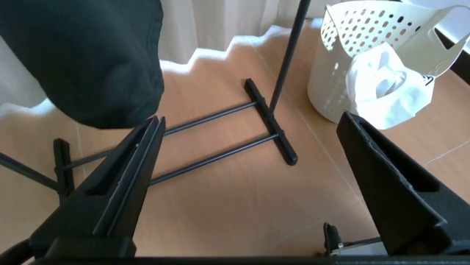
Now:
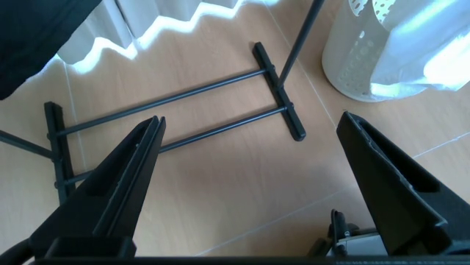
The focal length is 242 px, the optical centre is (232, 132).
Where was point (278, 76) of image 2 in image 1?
[268, 106]
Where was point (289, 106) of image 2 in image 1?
[280, 133]
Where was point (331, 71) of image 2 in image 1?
[316, 100]
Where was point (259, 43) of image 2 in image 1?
[249, 79]
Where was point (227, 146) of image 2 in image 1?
[224, 173]
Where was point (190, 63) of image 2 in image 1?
[188, 99]
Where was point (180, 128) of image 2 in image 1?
[179, 158]
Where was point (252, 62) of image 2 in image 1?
[244, 96]
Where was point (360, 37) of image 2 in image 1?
[335, 68]
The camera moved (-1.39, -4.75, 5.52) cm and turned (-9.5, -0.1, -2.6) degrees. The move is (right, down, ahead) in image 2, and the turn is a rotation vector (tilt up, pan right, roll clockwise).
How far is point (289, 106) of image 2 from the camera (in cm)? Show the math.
In image 1: (280, 133)
Lens distortion: small
Corrected for the turn = (280, 133) rotated by (9.5, 0.1, 2.6) degrees = (282, 95)
Parallax in y = 95 - 106 = -11 px
Pixels from centre = 95 - 132 = -37 px
Depth = (focal length * move down - pixels from centre * move ahead) / parallax = (242 * (-4.75) - (-37) * 5.52) / (-11) = (-1149.5 - (-204.24)) / (-11) = -945.26 / (-11) = 85.9 cm
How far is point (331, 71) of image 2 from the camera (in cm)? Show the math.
In image 1: (316, 100)
Lens distortion: small
Corrected for the turn = (316, 100) rotated by (9.5, 0.1, 2.6) degrees = (322, 62)
Parallax in x = 322 - 331 = -9 px, too small to triangulate
Depth ~ 88.2 cm
